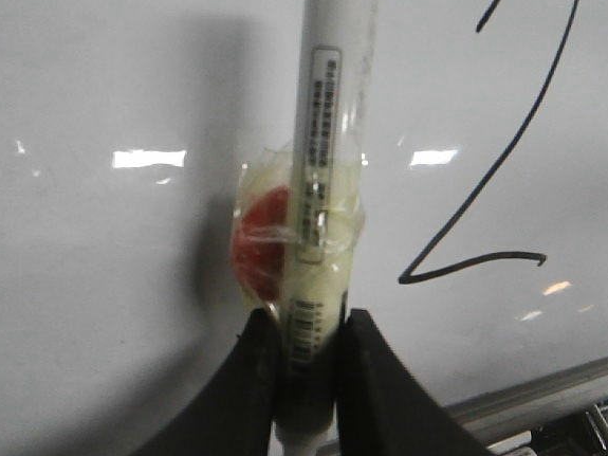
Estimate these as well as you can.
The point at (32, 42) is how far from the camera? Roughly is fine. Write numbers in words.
one hundred twelve millimetres

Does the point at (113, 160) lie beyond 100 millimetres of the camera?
yes

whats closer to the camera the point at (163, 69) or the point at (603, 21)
the point at (163, 69)

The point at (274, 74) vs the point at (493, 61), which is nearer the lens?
the point at (274, 74)

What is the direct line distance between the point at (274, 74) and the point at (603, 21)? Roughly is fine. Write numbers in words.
one hundred fifty-four millimetres

